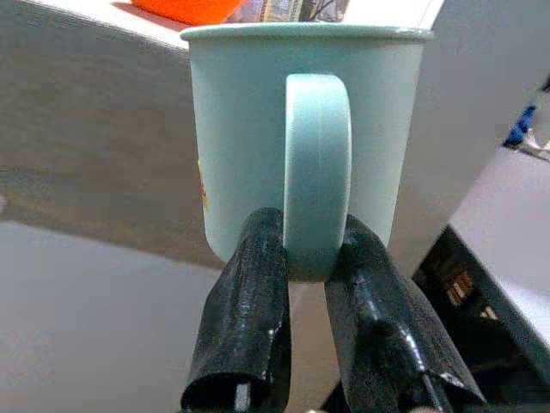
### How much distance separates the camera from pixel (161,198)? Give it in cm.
28.2 centimetres

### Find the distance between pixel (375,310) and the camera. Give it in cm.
6.0 centimetres

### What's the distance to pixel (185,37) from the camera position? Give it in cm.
10.3 centimetres

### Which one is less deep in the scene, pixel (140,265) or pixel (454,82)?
pixel (454,82)

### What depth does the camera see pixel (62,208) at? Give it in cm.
29.5 centimetres

